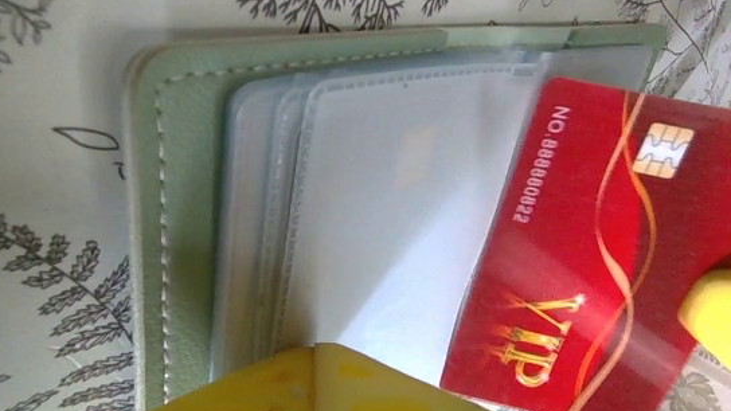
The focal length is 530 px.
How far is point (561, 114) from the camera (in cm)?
11.0
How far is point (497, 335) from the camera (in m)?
0.12
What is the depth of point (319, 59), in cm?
7.7
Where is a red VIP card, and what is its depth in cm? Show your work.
Location: (613, 220)
Edges: (497, 218), (691, 285)
Span in pixels = √((691 − 497)² + (285 − 218)²) = 205 px
Real span ≈ 4.2 cm
Depth = focal length × real span ÷ span in pixels = 530 × 4.2 ÷ 205 = 10.9 cm
